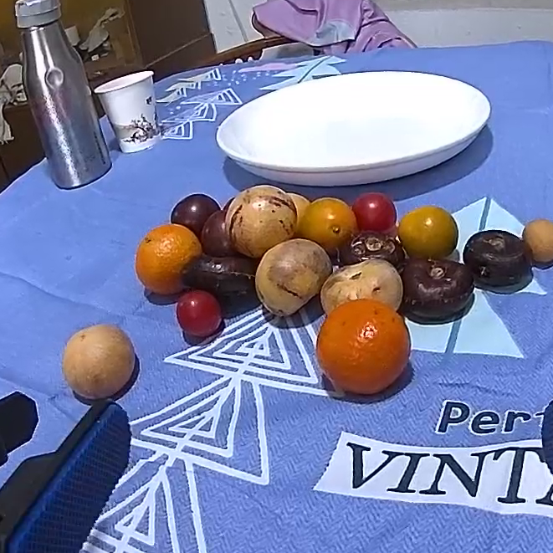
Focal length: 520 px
If someone dragged the orange at (365,337) to the white plate at (369,125), would that drag bring the object closer to the camera or farther from it?
Answer: farther
Compared with 3 inches, is the orange at (365,337) narrower? Reply YES or NO.
Answer: YES
To put the white plate at (369,125) at the orange at (365,337), which way in the frame must it move? Answer with up or down.
Answer: down
